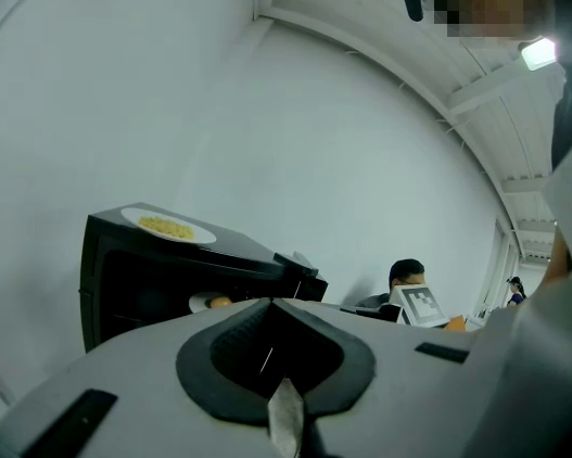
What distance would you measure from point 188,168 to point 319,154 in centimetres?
80.4

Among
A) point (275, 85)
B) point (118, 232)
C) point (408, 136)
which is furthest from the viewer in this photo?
point (408, 136)

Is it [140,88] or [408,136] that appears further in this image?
[408,136]

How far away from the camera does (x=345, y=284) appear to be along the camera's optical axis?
1133mm

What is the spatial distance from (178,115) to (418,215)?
6.241 ft

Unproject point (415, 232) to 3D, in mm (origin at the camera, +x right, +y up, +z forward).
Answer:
(1117, -46, 1245)

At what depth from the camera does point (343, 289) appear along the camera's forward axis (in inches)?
44.60

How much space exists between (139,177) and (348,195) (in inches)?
50.42

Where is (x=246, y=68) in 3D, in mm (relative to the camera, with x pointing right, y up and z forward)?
(-237, 1069, 789)

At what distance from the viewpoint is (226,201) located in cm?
88.2

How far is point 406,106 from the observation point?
1.098 meters

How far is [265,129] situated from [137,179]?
802 millimetres

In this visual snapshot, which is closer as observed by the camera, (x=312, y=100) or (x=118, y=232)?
(x=118, y=232)

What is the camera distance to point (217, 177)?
851 millimetres

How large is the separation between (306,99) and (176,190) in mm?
1018

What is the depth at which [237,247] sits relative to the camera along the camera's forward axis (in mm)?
324

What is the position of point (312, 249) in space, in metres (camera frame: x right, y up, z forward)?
(0.166, -0.129, 1.043)

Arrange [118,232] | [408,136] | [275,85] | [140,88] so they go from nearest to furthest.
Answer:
[118,232] → [140,88] → [275,85] → [408,136]

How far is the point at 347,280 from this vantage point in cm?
113.3

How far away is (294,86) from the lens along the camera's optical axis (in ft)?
2.906

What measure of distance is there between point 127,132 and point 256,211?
889mm

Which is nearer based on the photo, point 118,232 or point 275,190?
point 118,232

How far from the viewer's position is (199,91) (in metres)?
0.715
